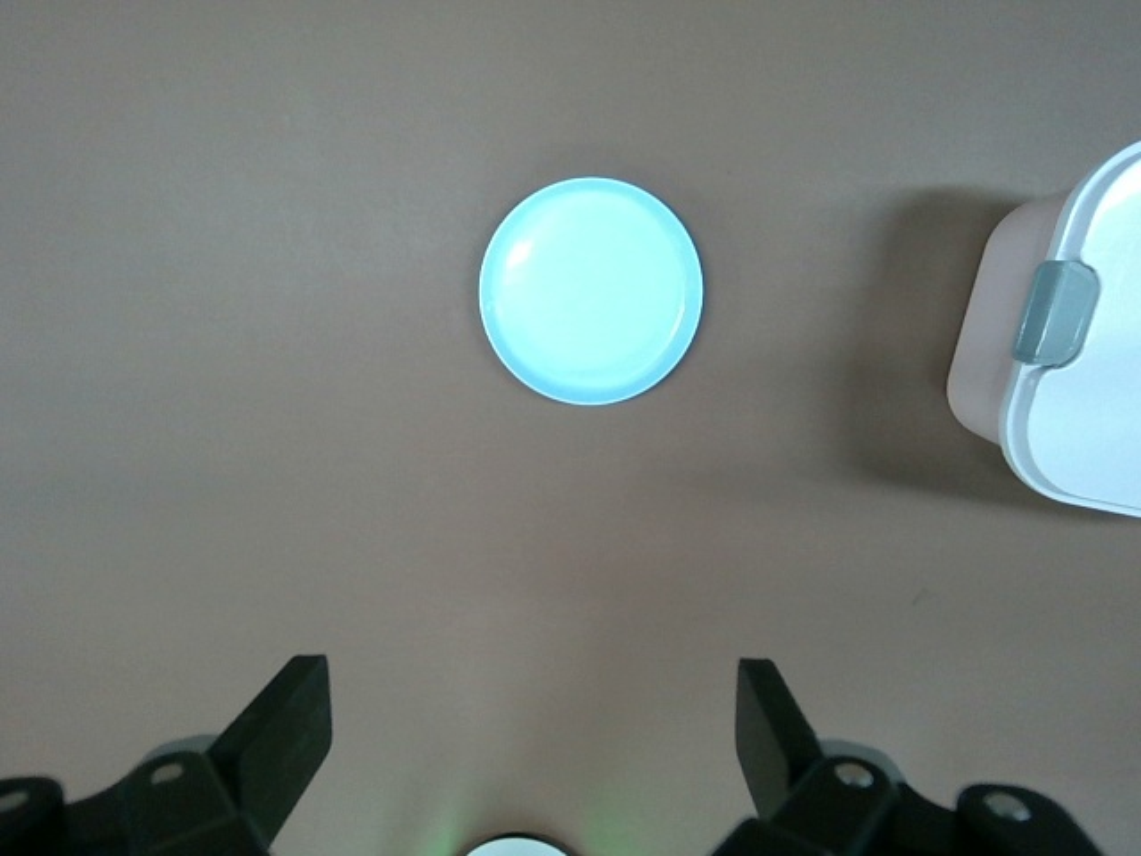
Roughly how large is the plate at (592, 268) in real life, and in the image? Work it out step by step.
True size ≈ 18.4 cm
Opposite edges: (591, 179), (591, 403)
Size in pixels = 403 - 179 = 224 px
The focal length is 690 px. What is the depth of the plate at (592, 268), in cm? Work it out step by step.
Distance = focal length * true size / size in pixels = 690 * 18.4 / 224 = 56.7 cm
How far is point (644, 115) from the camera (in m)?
0.559
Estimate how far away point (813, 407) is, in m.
0.606
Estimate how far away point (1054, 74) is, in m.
0.544
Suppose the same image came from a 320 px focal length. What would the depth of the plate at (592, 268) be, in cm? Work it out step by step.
Distance = focal length * true size / size in pixels = 320 * 18.4 / 224 = 26.3 cm
